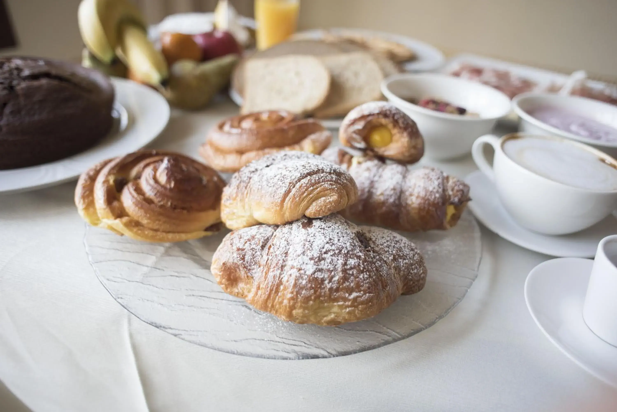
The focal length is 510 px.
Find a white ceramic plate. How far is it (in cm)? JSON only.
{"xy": [516, 69], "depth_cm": 75.5}
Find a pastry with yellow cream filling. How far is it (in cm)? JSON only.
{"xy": [401, 193], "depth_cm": 39.6}
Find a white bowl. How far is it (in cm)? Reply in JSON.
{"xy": [447, 125], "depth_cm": 47.8}
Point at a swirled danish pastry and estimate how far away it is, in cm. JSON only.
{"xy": [151, 197], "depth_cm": 37.9}
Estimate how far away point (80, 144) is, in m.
0.461
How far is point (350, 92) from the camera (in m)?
0.591
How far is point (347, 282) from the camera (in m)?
0.308
